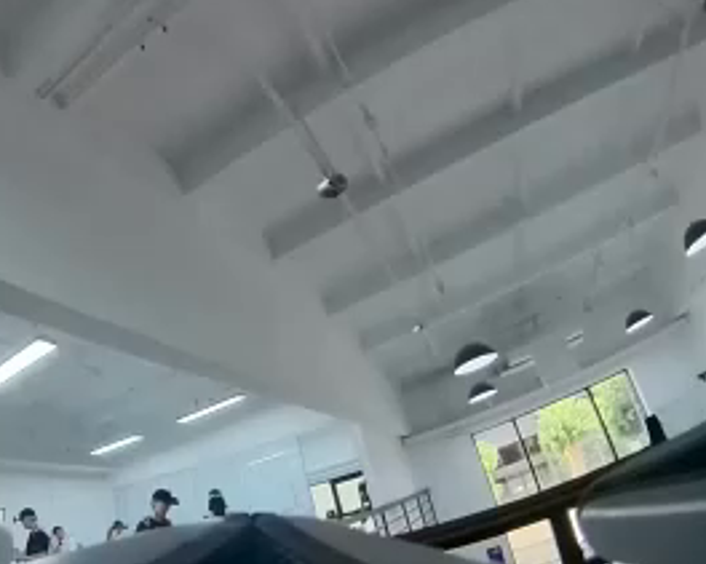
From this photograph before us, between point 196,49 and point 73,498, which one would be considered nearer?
point 196,49

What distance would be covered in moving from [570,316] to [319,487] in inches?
202.32

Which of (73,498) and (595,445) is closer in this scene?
(73,498)

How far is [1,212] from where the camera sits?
125.3 cm

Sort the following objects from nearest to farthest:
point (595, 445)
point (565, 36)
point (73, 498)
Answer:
point (565, 36), point (73, 498), point (595, 445)

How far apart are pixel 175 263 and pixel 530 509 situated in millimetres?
2263

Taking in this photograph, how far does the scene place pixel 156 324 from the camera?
6.536 feet

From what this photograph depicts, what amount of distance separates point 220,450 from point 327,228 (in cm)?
403.0

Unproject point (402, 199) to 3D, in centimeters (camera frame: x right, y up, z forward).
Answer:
(51.5, 84.2, 417.4)

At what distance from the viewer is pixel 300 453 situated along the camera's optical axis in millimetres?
5632

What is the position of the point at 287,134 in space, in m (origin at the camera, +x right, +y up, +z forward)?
(-0.475, 1.157, 3.041)

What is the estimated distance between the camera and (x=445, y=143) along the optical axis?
12.392 ft

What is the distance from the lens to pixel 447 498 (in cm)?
628.5

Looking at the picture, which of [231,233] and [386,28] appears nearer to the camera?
[386,28]

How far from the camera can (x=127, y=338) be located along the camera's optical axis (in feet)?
5.992

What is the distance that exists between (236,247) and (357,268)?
1998 millimetres

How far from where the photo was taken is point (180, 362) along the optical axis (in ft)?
7.406

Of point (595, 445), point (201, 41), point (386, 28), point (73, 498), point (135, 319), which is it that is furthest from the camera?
point (595, 445)

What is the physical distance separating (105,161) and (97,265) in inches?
30.76

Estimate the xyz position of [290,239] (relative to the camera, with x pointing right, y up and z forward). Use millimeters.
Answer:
(-620, 438, 4025)

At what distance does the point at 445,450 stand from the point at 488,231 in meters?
3.849

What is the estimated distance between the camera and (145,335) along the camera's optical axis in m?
1.876

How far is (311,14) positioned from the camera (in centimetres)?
227.6
